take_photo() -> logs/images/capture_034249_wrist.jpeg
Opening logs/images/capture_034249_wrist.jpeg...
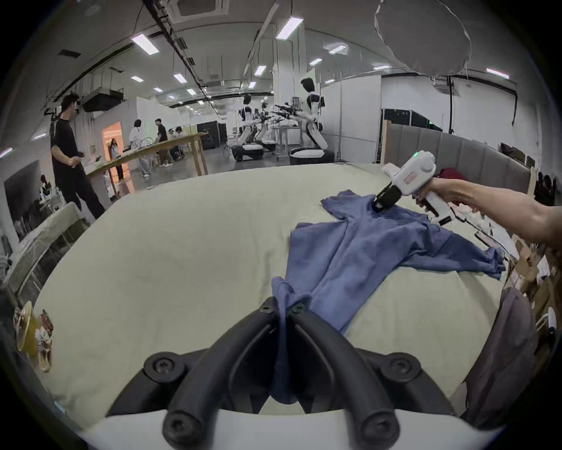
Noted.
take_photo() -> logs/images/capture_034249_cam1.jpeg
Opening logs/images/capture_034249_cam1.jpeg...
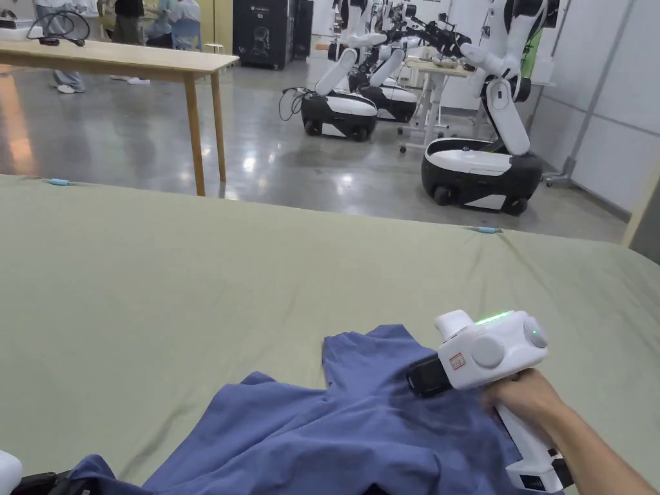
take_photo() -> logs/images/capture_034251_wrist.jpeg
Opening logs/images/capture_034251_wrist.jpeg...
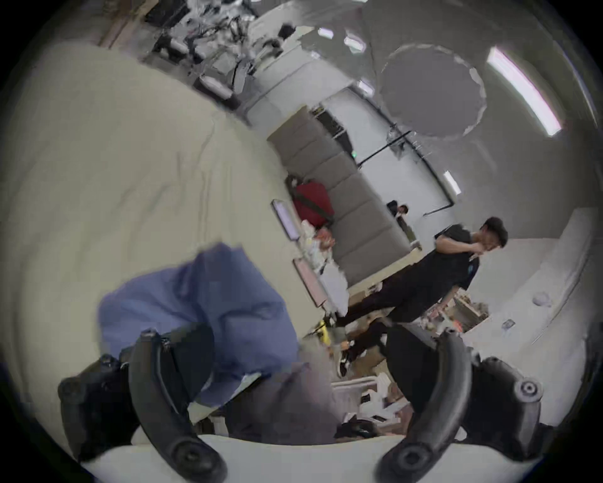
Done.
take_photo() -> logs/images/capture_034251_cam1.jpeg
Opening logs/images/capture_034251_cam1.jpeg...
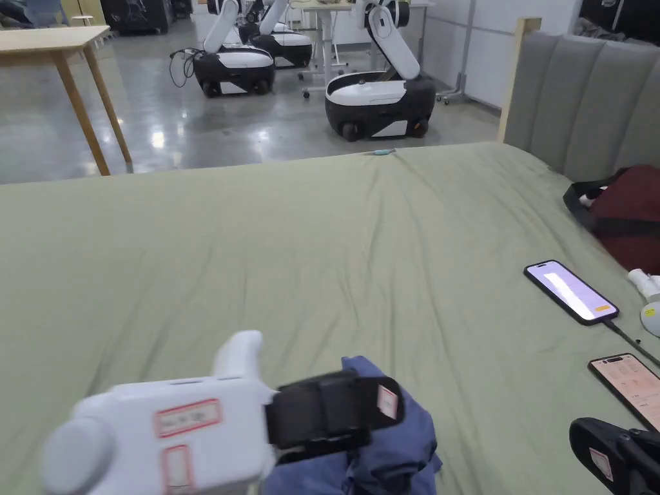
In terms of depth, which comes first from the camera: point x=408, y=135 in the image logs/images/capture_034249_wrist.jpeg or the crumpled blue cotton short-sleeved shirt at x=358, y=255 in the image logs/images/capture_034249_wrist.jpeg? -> The crumpled blue cotton short-sleeved shirt at x=358, y=255 in the image logs/images/capture_034249_wrist.jpeg.
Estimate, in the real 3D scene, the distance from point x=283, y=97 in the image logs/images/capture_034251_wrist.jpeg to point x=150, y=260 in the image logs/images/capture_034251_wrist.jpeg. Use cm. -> Approximately 323.0 cm.
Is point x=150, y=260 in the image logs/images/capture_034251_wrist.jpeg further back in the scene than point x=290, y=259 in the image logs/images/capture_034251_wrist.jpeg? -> No.
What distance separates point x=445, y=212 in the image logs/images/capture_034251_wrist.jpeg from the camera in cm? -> Approximately 516.7 cm.
